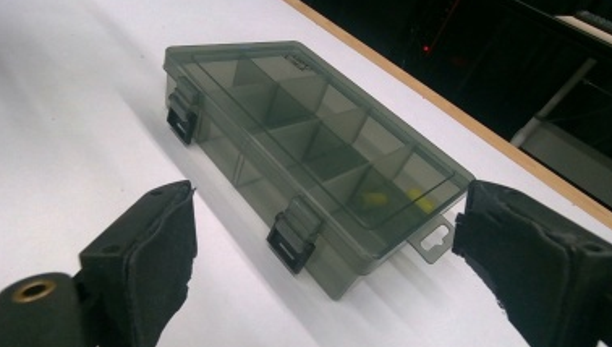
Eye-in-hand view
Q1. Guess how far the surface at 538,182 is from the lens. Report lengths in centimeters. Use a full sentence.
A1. In camera coordinates, the surface at 538,182 has a depth of 38.5 cm.

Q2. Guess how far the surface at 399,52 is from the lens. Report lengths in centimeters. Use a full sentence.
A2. In camera coordinates, the surface at 399,52 has a depth of 170.3 cm.

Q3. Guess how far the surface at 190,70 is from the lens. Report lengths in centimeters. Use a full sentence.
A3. In camera coordinates, the surface at 190,70 has a depth of 23.4 cm.

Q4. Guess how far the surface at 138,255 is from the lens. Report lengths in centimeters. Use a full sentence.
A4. In camera coordinates, the surface at 138,255 has a depth of 6.2 cm.

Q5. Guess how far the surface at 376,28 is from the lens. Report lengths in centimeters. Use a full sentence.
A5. In camera coordinates, the surface at 376,28 has a depth of 153.7 cm.

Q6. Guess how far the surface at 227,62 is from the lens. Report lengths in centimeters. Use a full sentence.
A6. In camera coordinates, the surface at 227,62 has a depth of 28.1 cm.

